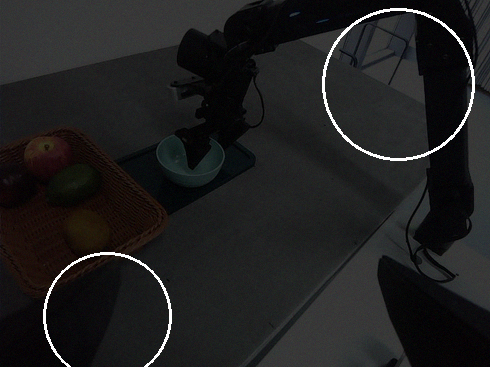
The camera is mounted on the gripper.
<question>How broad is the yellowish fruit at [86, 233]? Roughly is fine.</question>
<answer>68 mm</answer>
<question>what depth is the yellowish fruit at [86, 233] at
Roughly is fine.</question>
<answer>473 mm</answer>
